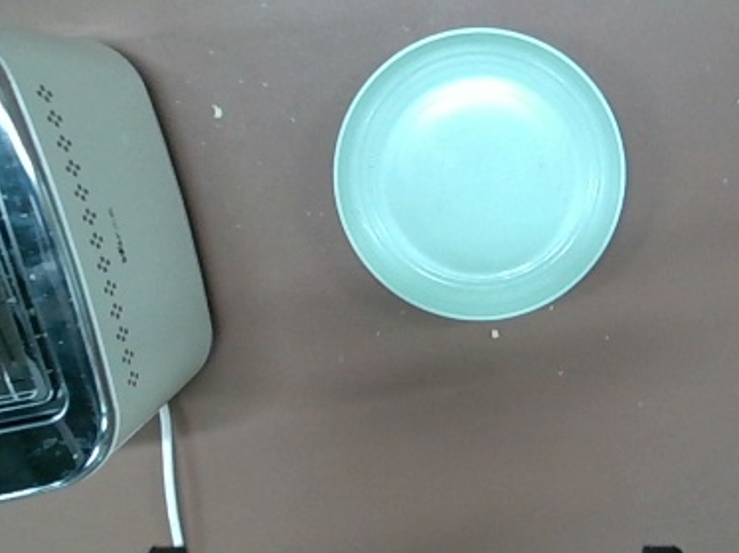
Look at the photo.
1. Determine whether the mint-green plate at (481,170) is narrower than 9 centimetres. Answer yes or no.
no
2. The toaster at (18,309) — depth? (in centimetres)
37.9 centimetres
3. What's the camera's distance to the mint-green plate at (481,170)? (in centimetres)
53.8 centimetres
